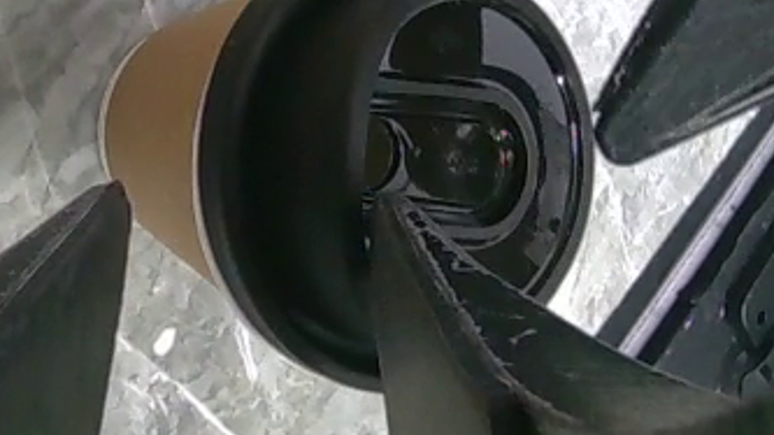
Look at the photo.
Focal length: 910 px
* **fingertips to the black lid at (461, 152) along approach axis (cm):** 2
* **L/R of the black lid at (461, 152) w.r.t. gripper:** right
